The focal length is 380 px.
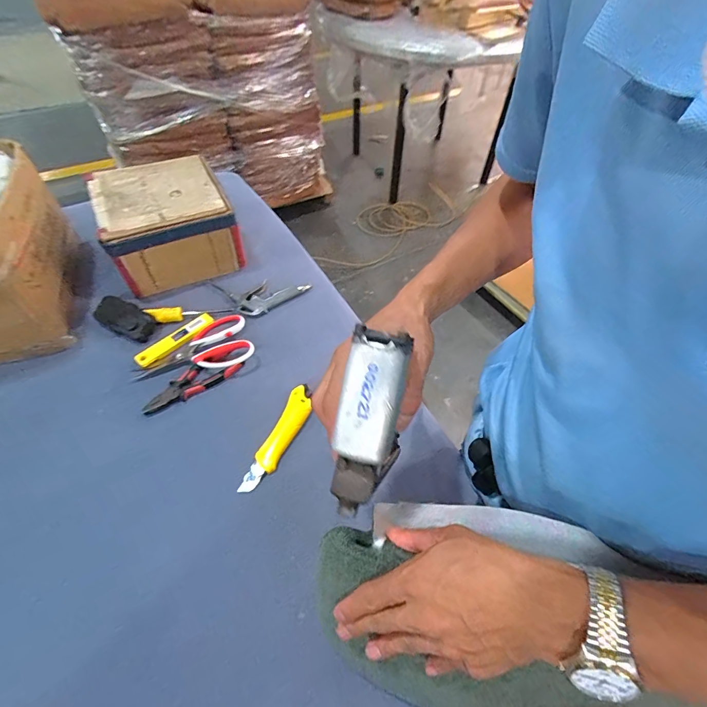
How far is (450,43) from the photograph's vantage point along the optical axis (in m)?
1.42

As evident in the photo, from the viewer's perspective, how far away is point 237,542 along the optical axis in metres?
0.47

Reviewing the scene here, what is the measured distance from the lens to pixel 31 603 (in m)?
0.42

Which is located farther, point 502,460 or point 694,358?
point 502,460

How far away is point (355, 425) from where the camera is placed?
26.2 cm

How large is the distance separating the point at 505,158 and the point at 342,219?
6.197ft

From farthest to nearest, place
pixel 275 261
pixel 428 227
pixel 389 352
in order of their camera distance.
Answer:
pixel 428 227 → pixel 275 261 → pixel 389 352

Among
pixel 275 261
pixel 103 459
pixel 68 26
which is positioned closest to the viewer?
pixel 103 459

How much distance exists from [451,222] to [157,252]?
1.80 metres

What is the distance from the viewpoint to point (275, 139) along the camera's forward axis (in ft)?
5.69

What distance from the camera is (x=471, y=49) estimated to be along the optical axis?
143.7 centimetres

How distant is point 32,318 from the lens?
0.57m

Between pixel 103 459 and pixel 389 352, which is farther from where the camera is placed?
pixel 103 459

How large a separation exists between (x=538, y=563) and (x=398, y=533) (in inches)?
4.27

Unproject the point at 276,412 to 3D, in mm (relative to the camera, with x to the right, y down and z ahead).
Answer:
(-117, 89, 576)

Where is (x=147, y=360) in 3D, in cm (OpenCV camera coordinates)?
(-32.9, 1.2, 61.1)

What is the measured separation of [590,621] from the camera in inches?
8.32

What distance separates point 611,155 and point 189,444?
1.804 feet

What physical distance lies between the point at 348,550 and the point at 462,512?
101 mm

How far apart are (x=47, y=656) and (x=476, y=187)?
254.1cm

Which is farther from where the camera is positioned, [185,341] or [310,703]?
[185,341]

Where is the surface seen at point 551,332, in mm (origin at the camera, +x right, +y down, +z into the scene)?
(135, -15, 260)

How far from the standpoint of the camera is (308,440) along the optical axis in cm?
54.5
